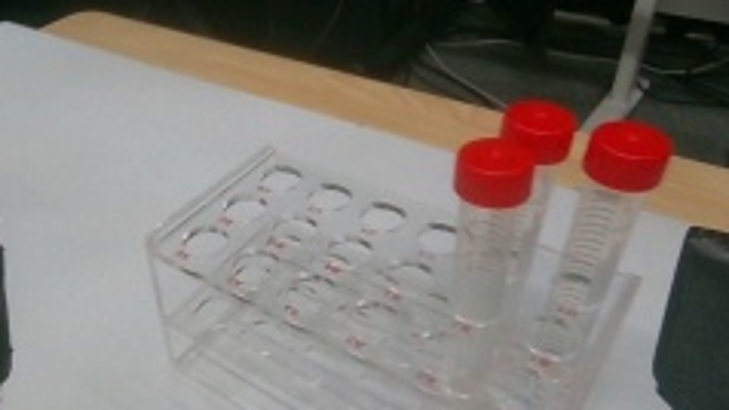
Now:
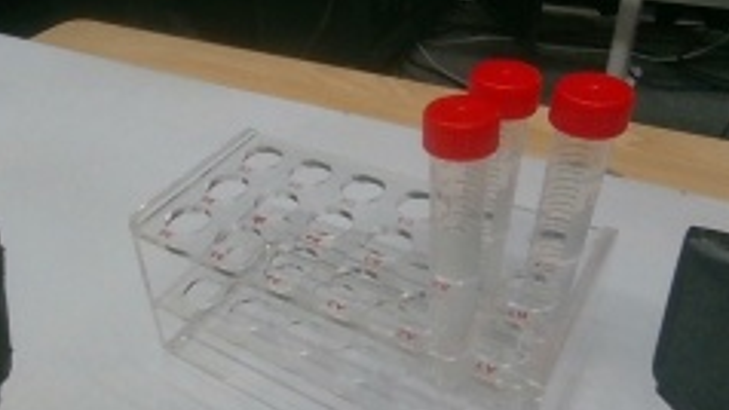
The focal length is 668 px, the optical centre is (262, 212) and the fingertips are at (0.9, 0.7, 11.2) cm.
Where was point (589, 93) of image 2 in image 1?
[626, 145]
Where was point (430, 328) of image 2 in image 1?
[449, 371]
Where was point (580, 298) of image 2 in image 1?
[604, 349]
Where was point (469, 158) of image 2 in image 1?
[502, 206]
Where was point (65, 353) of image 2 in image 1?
[71, 364]
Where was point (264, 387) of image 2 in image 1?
out of view
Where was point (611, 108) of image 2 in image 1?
[648, 161]
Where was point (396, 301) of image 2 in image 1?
[416, 340]
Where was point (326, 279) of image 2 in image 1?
[344, 310]
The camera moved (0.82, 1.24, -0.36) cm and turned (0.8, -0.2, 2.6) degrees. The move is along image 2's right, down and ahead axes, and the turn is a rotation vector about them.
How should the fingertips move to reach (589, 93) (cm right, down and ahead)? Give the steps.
Match in image 1: (626, 145)
Lens distortion: small
With the camera's turn undone = (626, 145) rotated by (-0.8, 0.2, -2.6) degrees = (625, 138)
Parallax in y = 138 − 93 = 45 px
Pixels from centre = 138 − 212 = -74 px
Depth = (focal length × move down − pixels from centre × move ahead) / parallax = (668 × 1.24 − (-74) × (-0.36)) / 45 = (828.32 − 26.64) / 45 = 801.68 / 45 = 17.8 cm
Right of the camera = (x − centre x) × depth / focal length = (589 − 262) × 17.8 / 668 = 8.7 cm
Down from the camera = (y − centre y) × depth / focal length = (93 − 212) × 17.8 / 668 = -3.2 cm
Offset = (right, down, depth) − fingertips = (8.7, -3.2, 17.8) − (0.9, 0.7, 11.2) = (7.8, -3.9, 6.6) cm
If I closed now, would that point be between the fingertips? no
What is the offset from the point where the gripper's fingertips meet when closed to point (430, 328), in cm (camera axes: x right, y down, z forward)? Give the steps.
Match in image 1: (449, 371)
Lens distortion: small
With the camera's turn undone = (449, 371) rotated by (-0.8, 0.2, -2.6) degrees = (459, 372)
Parallax in y = 372 − 328 = 44 px
Pixels from centre = 372 − 212 = 160 px
Depth = (focal length × move down − pixels from centre × move ahead) / parallax = (668 × 1.24 − 160 × (-0.36)) / 44 = (828.32 − (-57.6)) / 44 = 885.92 / 44 = 20.1 cm
Right of the camera = (x − centre x) × depth / focal length = (430 − 262) × 20.1 / 668 = 5.1 cm
Down from the camera = (y − centre y) × depth / focal length = (328 − 212) × 20.1 / 668 = 3.5 cm
Offset = (right, down, depth) − fingertips = (5.1, 3.5, 20.1) − (0.9, 0.7, 11.2) = (4.2, 2.8, 8.9) cm
If I closed now, would that point be between the fingertips? no
